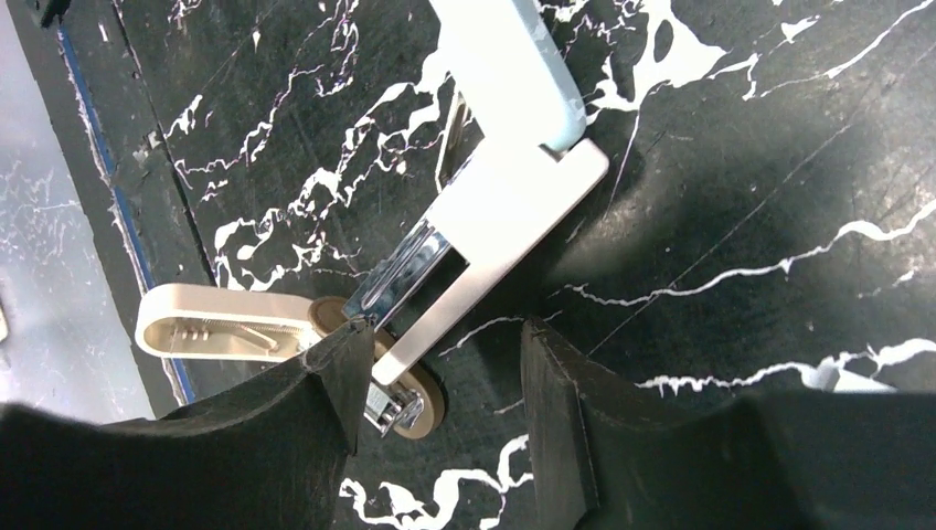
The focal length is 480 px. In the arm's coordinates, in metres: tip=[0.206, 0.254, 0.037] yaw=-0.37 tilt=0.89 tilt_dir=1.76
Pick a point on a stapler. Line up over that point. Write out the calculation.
Stapler: at (531, 170)
Spot straight below the gripper: (443, 326)
Offset right in the picture ≈ 0.033 m
Offset up in the picture ≈ 0.046 m
Picture right, in the arm's axes = (cos(yaw), sin(yaw)) = (cos(-0.37), sin(-0.37)) = (0.932, -0.362)
Picture up, in the arm's axes = (-sin(yaw), cos(yaw)) = (0.362, 0.932)
Move = offset right * picture right + offset up * picture up = 0.033 * (0.932, -0.362) + 0.046 * (0.362, 0.932) = (0.047, 0.031) m
Goal = tip + move = (0.206, 0.254) + (0.047, 0.031) = (0.253, 0.285) m
Distance to move = sqrt(0.047^2 + 0.031^2) = 0.056 m
Lined up to begin with (within 0.02 m)? 0.056 >= 0.02, so no
